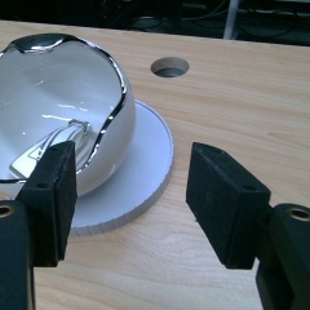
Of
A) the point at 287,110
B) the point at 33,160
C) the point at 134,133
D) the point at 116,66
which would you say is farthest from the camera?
the point at 287,110

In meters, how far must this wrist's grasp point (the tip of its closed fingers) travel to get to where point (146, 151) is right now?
0.15

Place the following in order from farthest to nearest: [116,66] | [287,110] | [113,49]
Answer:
[113,49], [287,110], [116,66]

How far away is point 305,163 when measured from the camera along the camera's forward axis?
267mm

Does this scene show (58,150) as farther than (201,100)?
No

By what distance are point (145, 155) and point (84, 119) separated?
0.06 meters

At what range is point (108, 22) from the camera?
1591mm

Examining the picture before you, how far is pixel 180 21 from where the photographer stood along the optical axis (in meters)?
1.50

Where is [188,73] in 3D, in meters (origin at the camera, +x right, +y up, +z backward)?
(0.040, 0.103, -0.364)

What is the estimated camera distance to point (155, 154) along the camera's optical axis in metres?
0.26

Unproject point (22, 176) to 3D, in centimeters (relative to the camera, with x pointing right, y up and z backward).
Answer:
(-10.4, -1.7, -20.8)

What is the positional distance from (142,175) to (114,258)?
2.85 inches

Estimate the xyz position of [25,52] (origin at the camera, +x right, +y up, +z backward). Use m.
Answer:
(-0.094, 0.075, -0.191)

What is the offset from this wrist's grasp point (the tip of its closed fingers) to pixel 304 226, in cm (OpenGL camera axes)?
(4.3, -1.0, 4.3)

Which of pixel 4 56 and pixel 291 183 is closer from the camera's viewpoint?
pixel 4 56

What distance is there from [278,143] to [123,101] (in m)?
0.17

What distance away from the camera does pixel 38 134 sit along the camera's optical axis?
0.811ft

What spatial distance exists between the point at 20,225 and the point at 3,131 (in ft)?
0.69

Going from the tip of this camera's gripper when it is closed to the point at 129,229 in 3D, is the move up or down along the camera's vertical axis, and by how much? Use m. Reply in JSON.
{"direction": "down", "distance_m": 0.053}

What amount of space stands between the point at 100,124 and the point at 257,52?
0.831 feet

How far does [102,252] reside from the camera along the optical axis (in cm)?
21.2

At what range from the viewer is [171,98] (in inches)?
13.03

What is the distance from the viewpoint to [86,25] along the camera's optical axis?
1334 mm

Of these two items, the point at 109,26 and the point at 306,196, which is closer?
the point at 306,196

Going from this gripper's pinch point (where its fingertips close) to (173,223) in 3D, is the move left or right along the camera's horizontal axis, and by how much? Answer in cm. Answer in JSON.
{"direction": "right", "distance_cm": 2.4}

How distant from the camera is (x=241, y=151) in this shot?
0.28 meters

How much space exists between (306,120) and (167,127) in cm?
13.7
